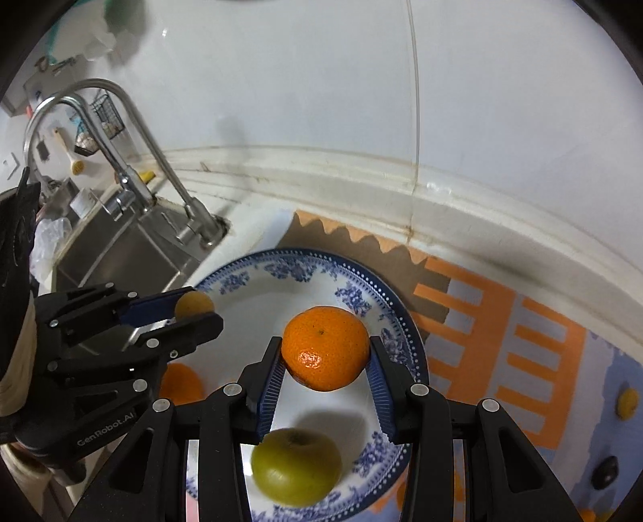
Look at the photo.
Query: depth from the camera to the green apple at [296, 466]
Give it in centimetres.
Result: Its depth is about 9 cm.
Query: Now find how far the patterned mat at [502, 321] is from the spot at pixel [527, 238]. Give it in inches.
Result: Just about 3 in.
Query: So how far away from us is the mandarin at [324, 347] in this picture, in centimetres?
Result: I'd say 10 cm.
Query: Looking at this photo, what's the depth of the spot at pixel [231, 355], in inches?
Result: 7 in or so.
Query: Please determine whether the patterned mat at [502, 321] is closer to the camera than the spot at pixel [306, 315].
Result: No
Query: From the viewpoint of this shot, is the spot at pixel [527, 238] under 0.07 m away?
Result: No
